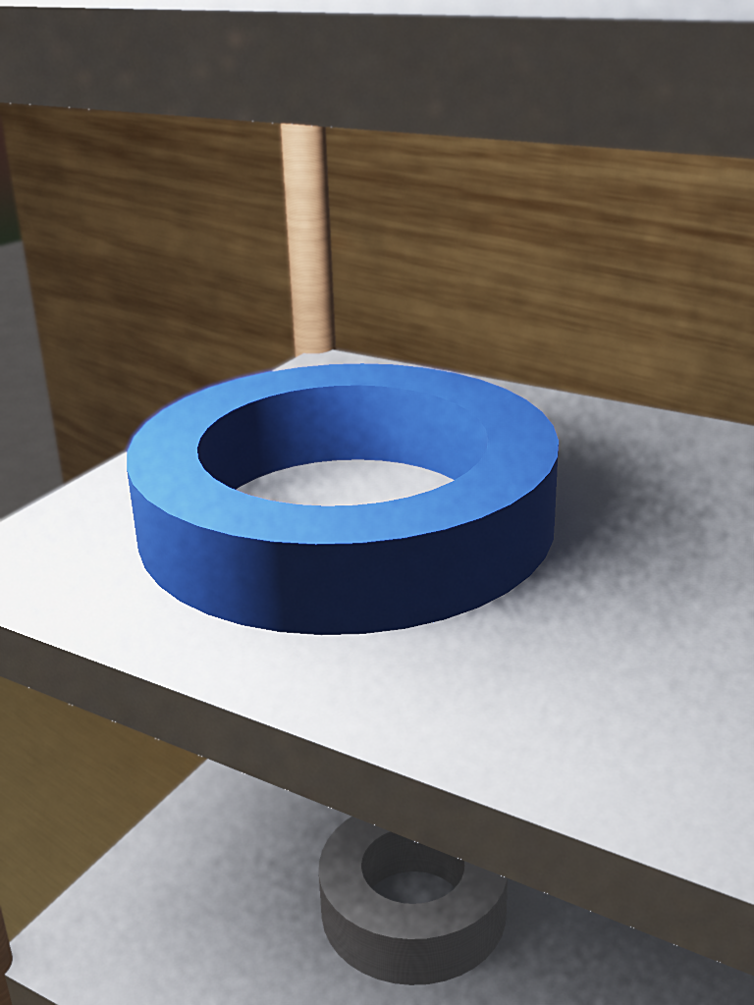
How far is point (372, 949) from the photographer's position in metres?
0.340

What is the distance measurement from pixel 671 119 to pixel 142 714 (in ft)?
0.564

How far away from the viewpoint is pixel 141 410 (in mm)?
1318

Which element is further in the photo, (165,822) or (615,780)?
(165,822)

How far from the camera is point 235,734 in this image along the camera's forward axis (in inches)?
9.63

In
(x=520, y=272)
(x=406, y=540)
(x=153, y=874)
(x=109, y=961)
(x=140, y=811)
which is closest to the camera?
(x=406, y=540)

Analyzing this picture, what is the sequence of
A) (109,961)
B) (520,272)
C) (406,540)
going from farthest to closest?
1. (520,272)
2. (109,961)
3. (406,540)

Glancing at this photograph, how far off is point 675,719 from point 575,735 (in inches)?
0.84

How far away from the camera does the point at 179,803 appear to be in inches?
16.34

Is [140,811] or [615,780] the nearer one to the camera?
[615,780]

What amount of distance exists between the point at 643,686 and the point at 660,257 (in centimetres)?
62.2

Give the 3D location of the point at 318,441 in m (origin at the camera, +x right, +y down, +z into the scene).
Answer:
(-0.017, -0.018, 0.345)

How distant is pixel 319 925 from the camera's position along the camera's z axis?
364 millimetres

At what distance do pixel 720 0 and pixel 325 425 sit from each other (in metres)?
0.196

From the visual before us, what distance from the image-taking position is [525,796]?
0.217m

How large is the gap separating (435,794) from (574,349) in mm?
706

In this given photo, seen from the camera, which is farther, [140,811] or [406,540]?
[140,811]

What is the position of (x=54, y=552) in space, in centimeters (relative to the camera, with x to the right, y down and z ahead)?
(-8.4, 1.3, 30.4)

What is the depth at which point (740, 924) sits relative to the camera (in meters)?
0.195

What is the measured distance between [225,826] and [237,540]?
0.179 m

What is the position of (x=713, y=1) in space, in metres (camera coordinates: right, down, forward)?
(0.047, -0.070, 0.163)

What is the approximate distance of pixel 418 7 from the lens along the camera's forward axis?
168 millimetres

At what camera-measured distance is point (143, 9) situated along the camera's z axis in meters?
0.181
